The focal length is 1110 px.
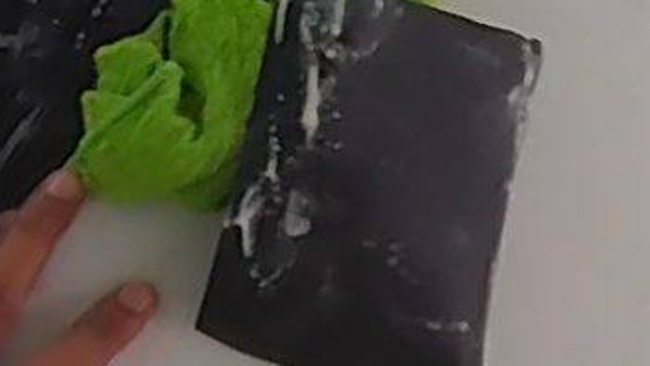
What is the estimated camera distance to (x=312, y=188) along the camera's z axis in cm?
36.6

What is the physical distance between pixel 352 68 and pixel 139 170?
7.7 cm

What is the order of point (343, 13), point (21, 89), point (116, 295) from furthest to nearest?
1. point (21, 89)
2. point (116, 295)
3. point (343, 13)

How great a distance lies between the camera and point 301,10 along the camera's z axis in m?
0.36

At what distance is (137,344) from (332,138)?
0.344 ft

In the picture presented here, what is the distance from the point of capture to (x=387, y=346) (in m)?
0.39

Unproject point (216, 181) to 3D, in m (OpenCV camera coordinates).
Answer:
(-0.035, -0.001, 0.372)

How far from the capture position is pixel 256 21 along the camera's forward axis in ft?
1.21

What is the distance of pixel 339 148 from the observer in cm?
36.6

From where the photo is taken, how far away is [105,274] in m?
0.40

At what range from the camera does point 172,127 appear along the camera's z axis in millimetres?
363

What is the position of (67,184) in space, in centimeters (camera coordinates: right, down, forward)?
(-8.8, 0.0, 39.1)

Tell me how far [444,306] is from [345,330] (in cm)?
3.7

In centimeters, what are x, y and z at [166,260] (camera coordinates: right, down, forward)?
(-5.6, 2.7, 40.3)

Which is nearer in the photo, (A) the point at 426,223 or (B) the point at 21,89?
(A) the point at 426,223

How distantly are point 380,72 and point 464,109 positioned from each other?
1.43 inches

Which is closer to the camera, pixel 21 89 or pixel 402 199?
pixel 402 199

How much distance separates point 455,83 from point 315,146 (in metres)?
0.06

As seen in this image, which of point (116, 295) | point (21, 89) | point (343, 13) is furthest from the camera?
point (21, 89)

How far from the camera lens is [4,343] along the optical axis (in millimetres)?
379

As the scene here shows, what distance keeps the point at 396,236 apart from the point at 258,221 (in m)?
0.05

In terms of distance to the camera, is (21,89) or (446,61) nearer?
(446,61)

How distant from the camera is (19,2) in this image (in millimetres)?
437
